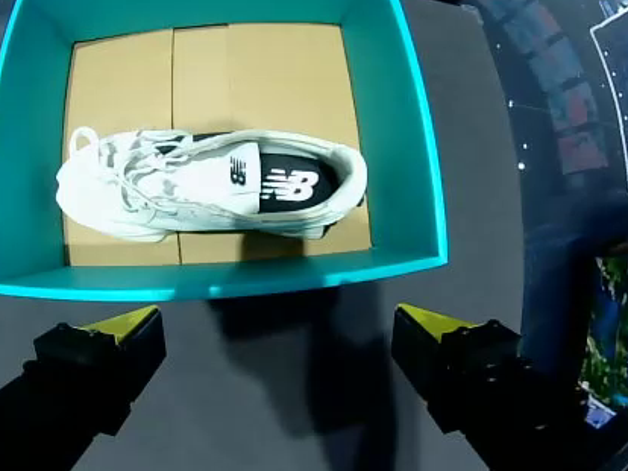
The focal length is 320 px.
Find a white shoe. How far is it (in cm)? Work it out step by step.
Pixel: (210, 180)
Edges: (210, 231), (212, 135)
Size in the image = √((212 - 210)² + (231 - 135)²) = 96 px
Real size ≈ 7.4 cm
Distance from the camera = focal length · real size / size in the image = 320 · 7.4 / 96 = 24.7 cm
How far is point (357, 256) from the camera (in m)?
0.291
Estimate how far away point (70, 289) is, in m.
0.185
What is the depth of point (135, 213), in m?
0.245
